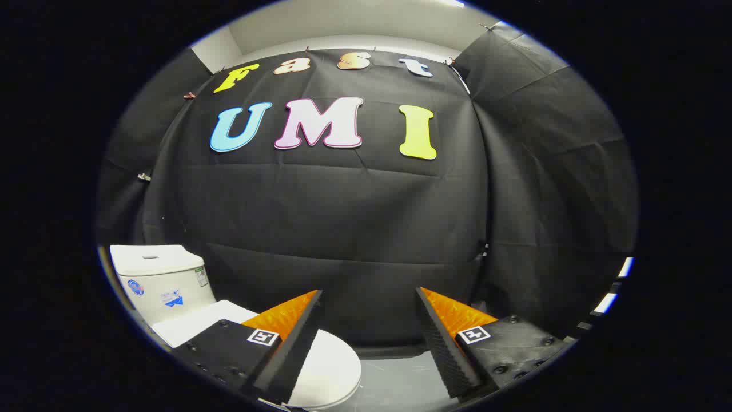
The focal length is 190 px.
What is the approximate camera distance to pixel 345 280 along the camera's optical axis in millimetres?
642

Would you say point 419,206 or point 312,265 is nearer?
point 312,265

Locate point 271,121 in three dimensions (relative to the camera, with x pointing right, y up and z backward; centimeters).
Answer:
(-43.7, 46.7, -65.1)

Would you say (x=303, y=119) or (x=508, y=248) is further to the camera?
(x=303, y=119)

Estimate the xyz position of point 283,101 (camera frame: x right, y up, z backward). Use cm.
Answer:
(-41.0, 60.7, -66.2)

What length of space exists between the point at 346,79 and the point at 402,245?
93.5 cm

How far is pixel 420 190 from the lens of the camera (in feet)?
2.30

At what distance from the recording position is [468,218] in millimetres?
714

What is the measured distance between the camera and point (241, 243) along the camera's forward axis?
0.60 meters

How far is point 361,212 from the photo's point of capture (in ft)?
2.20

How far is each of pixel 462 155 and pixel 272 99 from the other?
957mm

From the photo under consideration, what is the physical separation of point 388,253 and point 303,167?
485 millimetres

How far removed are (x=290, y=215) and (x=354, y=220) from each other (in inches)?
9.37

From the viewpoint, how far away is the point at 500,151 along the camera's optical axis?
0.65m

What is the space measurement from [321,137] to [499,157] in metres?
0.77

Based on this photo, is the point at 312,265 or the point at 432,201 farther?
the point at 432,201

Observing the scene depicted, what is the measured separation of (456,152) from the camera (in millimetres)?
730

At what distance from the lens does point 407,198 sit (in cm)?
69.3

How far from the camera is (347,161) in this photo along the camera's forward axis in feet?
2.22

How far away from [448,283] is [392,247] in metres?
0.32

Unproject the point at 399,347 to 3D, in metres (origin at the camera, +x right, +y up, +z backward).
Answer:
(0.133, -0.711, -0.650)
